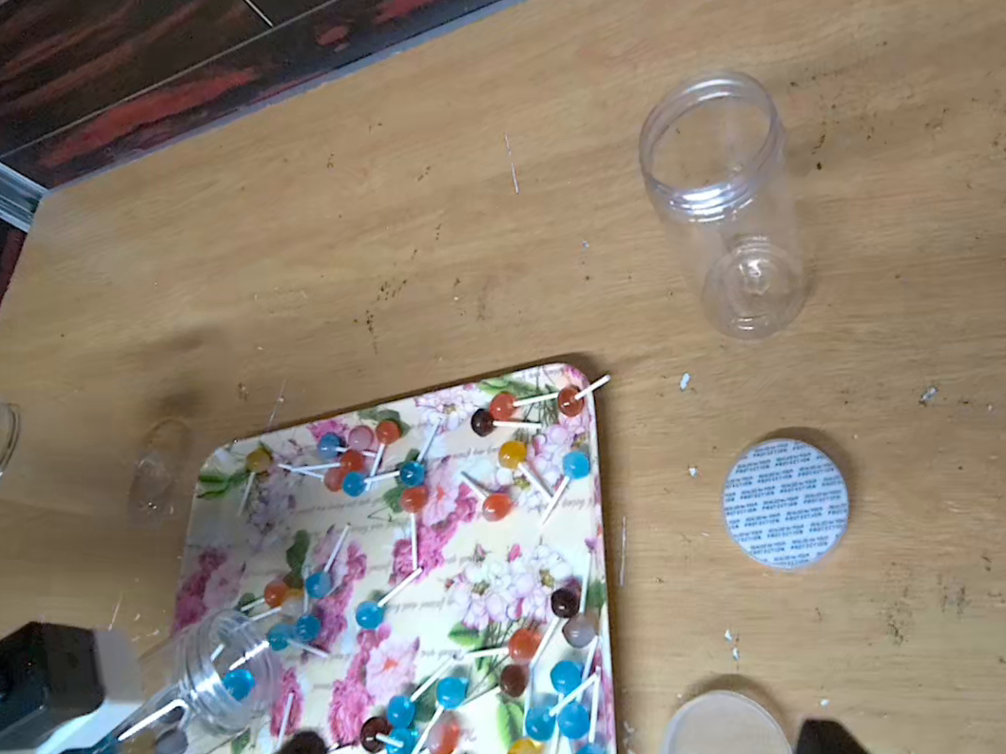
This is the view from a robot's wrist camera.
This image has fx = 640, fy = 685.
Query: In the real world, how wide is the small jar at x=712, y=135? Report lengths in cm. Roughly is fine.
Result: 5 centimeters
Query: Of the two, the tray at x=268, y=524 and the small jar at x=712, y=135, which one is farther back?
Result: The tray
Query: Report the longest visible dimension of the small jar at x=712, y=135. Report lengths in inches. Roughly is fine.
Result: 5 inches
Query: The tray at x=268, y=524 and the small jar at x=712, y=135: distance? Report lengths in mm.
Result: 346 millimeters
